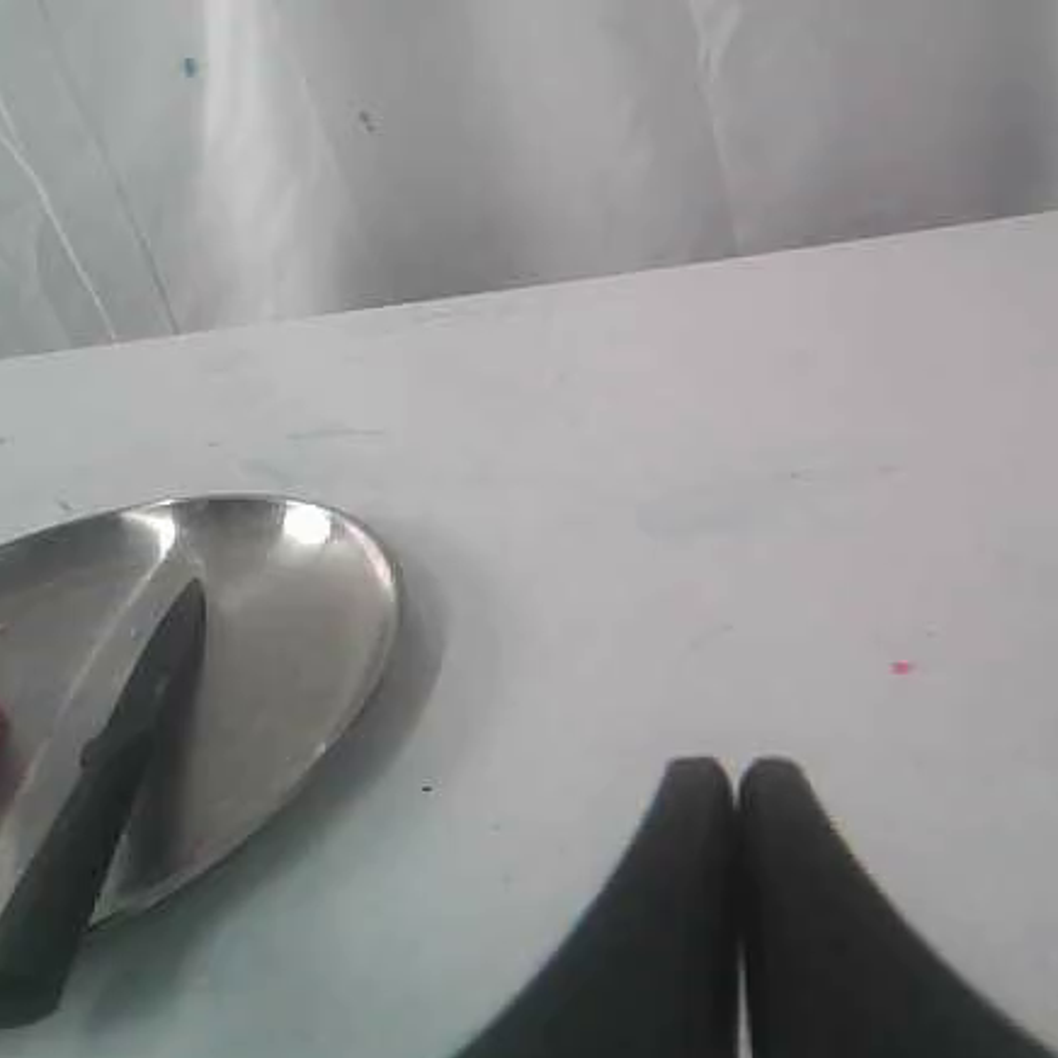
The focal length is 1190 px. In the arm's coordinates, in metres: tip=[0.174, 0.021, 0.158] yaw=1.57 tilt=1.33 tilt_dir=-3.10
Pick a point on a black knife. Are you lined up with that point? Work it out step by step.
Black knife: at (88, 804)
Spot straight below the gripper: below the image
Offset right in the image ≈ -0.221 m
Offset up in the image ≈ 0.184 m
Image right, in the arm's axes = (cos(yaw), sin(yaw)) = (cos(1.57), sin(1.57)) = (0.001, 1.000)
Image up, in the arm's axes = (-sin(yaw), cos(yaw)) = (-1.000, 0.001)
Move = offset right × image right + offset up × image up = -0.221 × (0.001, 1.000) + 0.184 × (-1.000, 0.001) = (-0.184, -0.221) m
Target = tip + move = (0.174, 0.021) + (-0.184, -0.221) = (-0.010, -0.200) m
Distance to move = √((-0.184)² + (-0.221)²) = 0.288 m
Lined up (within 0.02 m)? 0.288 ≥ 0.02, so no
